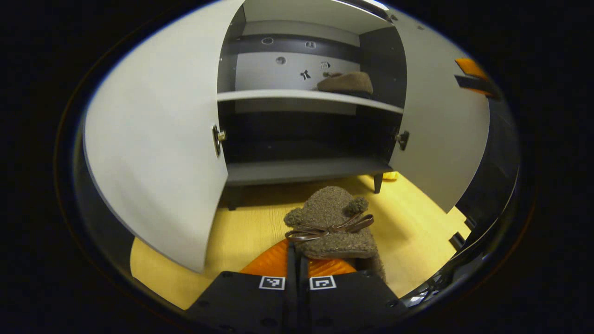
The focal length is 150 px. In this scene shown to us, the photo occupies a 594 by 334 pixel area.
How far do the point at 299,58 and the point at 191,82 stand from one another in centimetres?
47.7

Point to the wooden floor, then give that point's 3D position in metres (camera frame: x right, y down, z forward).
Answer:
(241, 232), at (-0.125, 0.161, 0.291)

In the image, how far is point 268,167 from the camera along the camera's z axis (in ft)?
1.125

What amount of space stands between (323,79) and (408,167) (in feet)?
1.534

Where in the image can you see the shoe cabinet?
[301,167]

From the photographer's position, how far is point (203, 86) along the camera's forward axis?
0.149 metres

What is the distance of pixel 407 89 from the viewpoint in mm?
256

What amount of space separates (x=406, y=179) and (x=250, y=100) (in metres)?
0.714

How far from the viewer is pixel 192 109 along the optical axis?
0.446 feet

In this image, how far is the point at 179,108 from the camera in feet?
0.354

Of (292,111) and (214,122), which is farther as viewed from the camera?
(292,111)

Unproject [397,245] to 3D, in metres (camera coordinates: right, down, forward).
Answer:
(0.248, 0.212, 0.256)

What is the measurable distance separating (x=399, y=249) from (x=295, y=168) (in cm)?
35.3

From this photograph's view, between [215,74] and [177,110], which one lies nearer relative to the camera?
[177,110]

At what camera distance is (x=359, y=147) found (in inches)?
19.50

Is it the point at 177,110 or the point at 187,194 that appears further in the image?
the point at 187,194

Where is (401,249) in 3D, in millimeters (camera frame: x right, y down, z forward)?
(257, 222, 242)

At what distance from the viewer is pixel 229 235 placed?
27.8cm

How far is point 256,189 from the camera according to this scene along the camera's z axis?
1.400 feet

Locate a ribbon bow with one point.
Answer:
[332,224]
